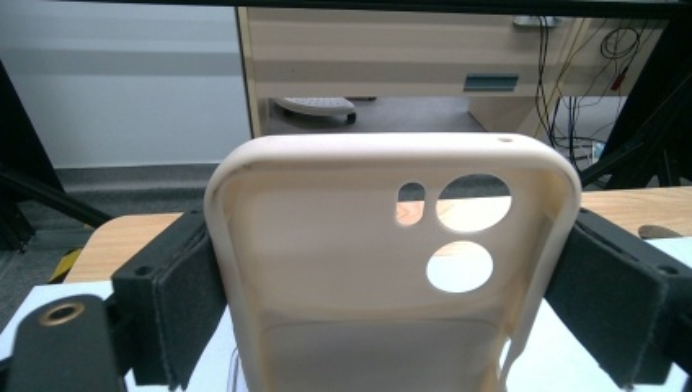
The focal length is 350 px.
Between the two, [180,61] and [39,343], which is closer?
[39,343]

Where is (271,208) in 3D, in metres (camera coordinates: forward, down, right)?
(0.075, 0.003, -0.016)

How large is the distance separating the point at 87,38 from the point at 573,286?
4.512 feet

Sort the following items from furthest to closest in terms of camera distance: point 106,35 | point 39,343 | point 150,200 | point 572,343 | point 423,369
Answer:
point 150,200, point 106,35, point 572,343, point 423,369, point 39,343

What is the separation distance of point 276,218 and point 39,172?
127.8cm

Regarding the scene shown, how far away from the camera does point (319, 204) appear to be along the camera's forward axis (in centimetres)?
7.5

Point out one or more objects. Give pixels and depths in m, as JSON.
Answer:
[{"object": "cream phone case", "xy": [327, 270], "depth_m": 0.082}]

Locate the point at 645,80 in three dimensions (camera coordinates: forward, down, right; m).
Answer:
(1.119, -0.364, 0.958)

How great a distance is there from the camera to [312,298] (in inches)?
3.36

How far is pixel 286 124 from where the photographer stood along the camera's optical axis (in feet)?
5.99

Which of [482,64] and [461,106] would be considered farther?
[461,106]

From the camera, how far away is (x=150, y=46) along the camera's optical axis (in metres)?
1.09

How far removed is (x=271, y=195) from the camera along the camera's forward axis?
0.242 ft

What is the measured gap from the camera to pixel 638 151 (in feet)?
4.03

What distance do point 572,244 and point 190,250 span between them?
81 mm

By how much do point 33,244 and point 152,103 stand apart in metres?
0.58

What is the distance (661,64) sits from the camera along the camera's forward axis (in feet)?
3.54

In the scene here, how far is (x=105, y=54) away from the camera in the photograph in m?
1.09
